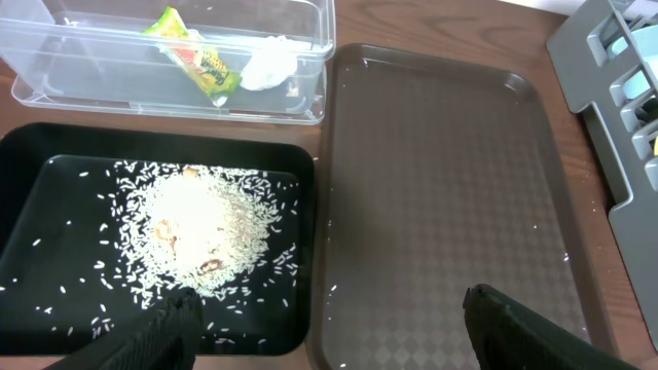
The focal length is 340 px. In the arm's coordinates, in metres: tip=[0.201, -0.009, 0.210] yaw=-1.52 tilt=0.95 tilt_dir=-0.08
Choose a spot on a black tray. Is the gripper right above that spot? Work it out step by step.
Black tray: pixel (48, 152)
Going straight down, the gripper lands at: (283, 341)
Offset right in the picture ≈ -0.236 m
Offset up in the picture ≈ 0.159 m
Picture right, in the arm's axes = (cos(yaw), sin(yaw)) = (cos(-1.52), sin(-1.52)) = (0.051, -0.999)
Picture up, in the arm's axes = (-sin(yaw), cos(yaw)) = (0.999, 0.051)
Move = offset right · picture right + offset up · picture up = -0.236 · (0.051, -0.999) + 0.159 · (0.999, 0.051) = (0.147, 0.244) m
Goal = tip + move = (0.201, -0.009) + (0.147, 0.244) = (0.348, 0.235) m
Distance to move = √(0.147² + 0.244²) = 0.285 m
Lined up (within 0.02 m)? 0.285 ≥ 0.02, so no
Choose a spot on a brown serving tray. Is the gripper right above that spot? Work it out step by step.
Brown serving tray: pixel (446, 217)
Going straight down, the gripper lands at: (283, 341)
Offset right in the picture ≈ 0.169 m
Offset up in the picture ≈ 0.126 m
Picture right, in the arm's axes = (cos(yaw), sin(yaw)) = (cos(-1.52), sin(-1.52)) = (0.051, -0.999)
Picture up, in the arm's axes = (-sin(yaw), cos(yaw)) = (0.999, 0.051)
Move = offset right · picture right + offset up · picture up = 0.169 · (0.051, -0.999) + 0.126 · (0.999, 0.051) = (0.134, -0.162) m
Goal = tip + move = (0.201, -0.009) + (0.134, -0.162) = (0.335, -0.171) m
Distance to move = √(0.134² + (-0.162)²) = 0.210 m
Lined up (within 0.02 m)? 0.210 ≥ 0.02, so no
